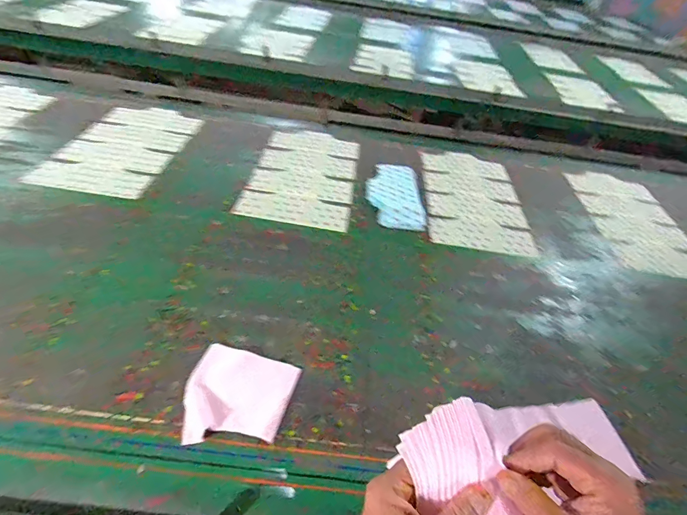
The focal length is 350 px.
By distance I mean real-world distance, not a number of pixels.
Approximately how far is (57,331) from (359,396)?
0.553m

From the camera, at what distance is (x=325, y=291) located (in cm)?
75.9

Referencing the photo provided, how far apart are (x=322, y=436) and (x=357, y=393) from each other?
3.62 inches

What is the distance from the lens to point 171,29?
1.894 meters

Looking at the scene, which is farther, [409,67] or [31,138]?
[409,67]

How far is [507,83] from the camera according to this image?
1.960 m

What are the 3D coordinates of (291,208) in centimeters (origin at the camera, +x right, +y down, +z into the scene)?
(-14.4, -13.5, 96.9)

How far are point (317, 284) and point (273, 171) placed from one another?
47.1 centimetres

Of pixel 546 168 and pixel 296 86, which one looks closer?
pixel 546 168

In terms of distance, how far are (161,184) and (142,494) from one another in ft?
2.455

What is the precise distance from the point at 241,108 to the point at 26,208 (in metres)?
0.900

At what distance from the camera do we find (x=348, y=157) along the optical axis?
3.855 ft

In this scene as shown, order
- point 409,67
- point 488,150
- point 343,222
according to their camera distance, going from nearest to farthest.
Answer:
point 343,222
point 488,150
point 409,67

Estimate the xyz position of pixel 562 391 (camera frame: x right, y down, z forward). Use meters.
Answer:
(0.428, 0.263, 0.690)

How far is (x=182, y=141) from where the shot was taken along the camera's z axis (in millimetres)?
1107

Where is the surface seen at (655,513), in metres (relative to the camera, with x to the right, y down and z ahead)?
(0.499, 0.411, 0.564)

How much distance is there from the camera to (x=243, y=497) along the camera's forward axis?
0.488 meters

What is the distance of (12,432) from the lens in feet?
1.688

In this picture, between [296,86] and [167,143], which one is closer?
[167,143]

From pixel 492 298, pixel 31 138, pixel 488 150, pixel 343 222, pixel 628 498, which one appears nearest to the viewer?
pixel 628 498

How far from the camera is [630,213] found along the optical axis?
43.09 inches

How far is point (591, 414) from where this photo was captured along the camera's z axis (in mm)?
644

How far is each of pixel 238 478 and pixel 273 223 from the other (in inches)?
22.91
